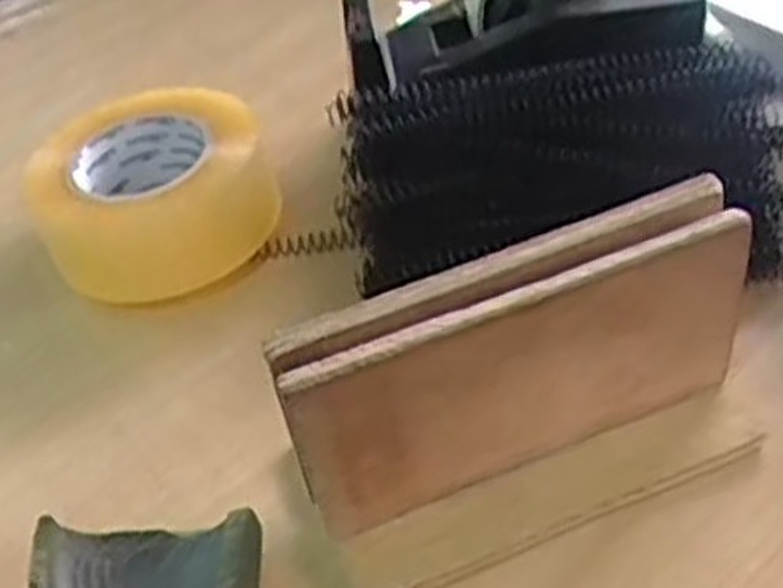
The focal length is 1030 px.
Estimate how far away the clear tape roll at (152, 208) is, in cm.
56.9
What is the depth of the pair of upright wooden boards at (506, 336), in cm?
42.2
